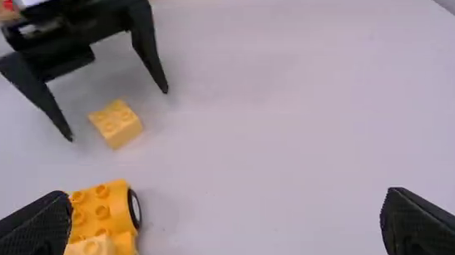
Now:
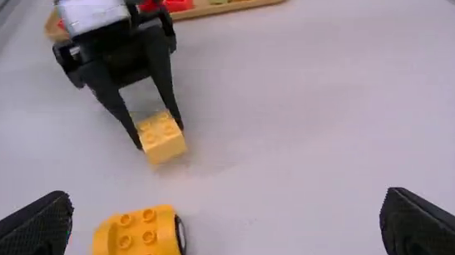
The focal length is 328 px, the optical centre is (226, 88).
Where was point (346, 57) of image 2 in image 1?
[299, 31]
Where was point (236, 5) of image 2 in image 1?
out of view
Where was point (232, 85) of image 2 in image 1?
[188, 62]
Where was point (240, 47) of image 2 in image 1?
[196, 24]
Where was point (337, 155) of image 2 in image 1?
[288, 124]
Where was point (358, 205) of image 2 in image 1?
[307, 170]
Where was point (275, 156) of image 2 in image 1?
[230, 128]
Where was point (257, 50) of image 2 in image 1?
[213, 26]
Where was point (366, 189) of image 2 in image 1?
[315, 155]
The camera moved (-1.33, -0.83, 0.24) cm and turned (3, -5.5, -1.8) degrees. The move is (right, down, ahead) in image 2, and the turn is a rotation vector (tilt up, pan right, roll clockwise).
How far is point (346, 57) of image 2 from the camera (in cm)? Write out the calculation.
Match in image 1: (299, 31)
Lens distortion: small
Without the rotation = (299, 31) rotated by (-3, 5.5, 1.8) degrees = (334, 50)
Disparity in x = 334 - 346 = -12 px
Pixels from centre = 334 - 226 = 108 px
Depth = (focal length * move right - pixels from centre * move ahead) / disparity = (328 * (-1.33) - 108 * 0.24) / (-12) = (-436.24 - 25.92) / (-12) = -462.16 / (-12) = 38.5 cm
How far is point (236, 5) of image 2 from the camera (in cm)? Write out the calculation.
Match in image 1: out of view, so can't triangulate
Depth by eye: about 47.6 cm
